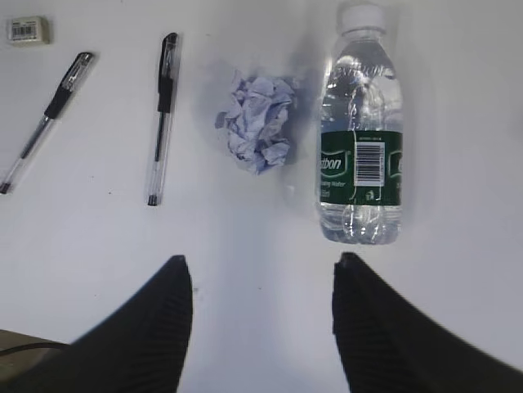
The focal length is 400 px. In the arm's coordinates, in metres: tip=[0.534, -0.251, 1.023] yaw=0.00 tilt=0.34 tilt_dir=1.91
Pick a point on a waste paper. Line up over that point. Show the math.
Waste paper: at (257, 120)
Spot straight below the gripper: (285, 182)
Offset right in the image ≈ -0.019 m
Offset up in the image ≈ 0.051 m
Image right, in the arm's axes = (cos(yaw), sin(yaw)) = (cos(0.00), sin(0.00)) = (1.000, 0.000)
Image up, in the arm's axes = (-sin(yaw), cos(yaw)) = (0.000, 1.000)
Move = offset right × image right + offset up × image up = -0.019 × (1.000, 0.000) + 0.051 × (0.000, 1.000) = (-0.019, 0.051) m
New position = tip + move = (0.534, -0.251) + (-0.019, 0.051) = (0.515, -0.200) m
Length of the move = √((-0.019)² + 0.051²) = 0.054 m
Lined up to begin with (within 0.02 m)? 0.054 ≥ 0.02, so no
